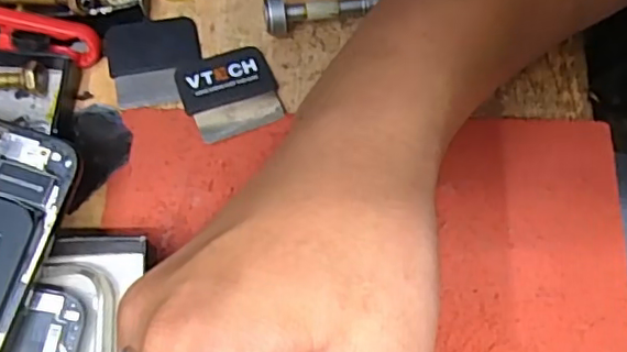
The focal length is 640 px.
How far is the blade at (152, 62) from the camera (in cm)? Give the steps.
Endpoints: (105, 54), (201, 54)
Actual size ≈ 4.2 cm
Size in pixels = 201 - 105 = 96 px
Depth = focal length × actual size / size in pixels = 640 × 4.2 / 96 = 28.0 cm
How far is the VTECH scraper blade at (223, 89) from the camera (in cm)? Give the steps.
Endpoints: (184, 109), (275, 79)
Actual size ≈ 4.1 cm
Size in pixels = √((275 - 184)² + (109 - 79)²) = 96 px
Depth = focal length × actual size / size in pixels = 640 × 4.1 / 96 = 27.3 cm
